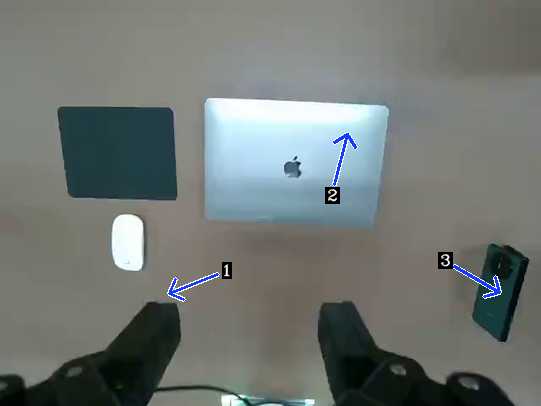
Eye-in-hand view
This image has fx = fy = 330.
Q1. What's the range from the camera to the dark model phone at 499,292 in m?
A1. Looks like 0.56m.

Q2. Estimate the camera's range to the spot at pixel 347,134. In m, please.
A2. Looks like 0.55m.

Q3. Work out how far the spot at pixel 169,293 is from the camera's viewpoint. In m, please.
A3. It's 0.65m away.

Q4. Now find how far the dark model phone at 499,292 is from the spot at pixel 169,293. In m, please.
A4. It's about 0.60m.

